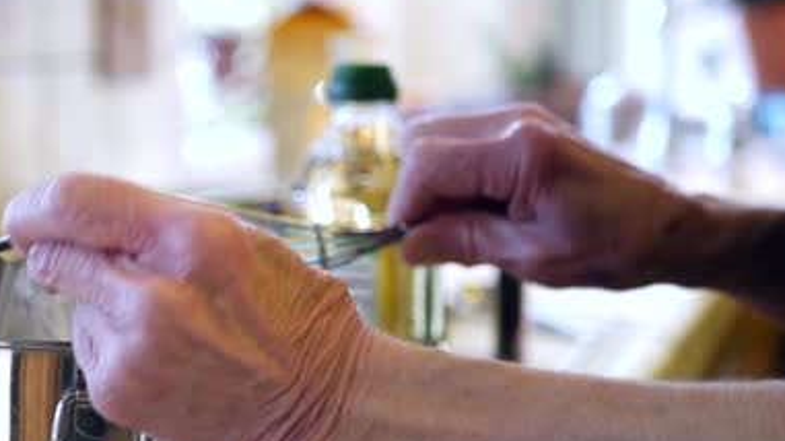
Prompt: Say the depth of the oil bottle at pixel <365, 198>.
Response: Approximately 1340 millimeters

Prompt: What's the depth of the green bottle cap in this frame?
Response: Approximately 1264 millimeters

Prompt: What's the as-the-crow-flies distance from the green bottle cap at pixel <361, 83> to the oil bottle at pixel <365, 198>?
Response: Approximately 101 millimeters

Prompt: Estimate the camera's range to the surface at <213, 306>.
Response: Approximately 918 millimeters

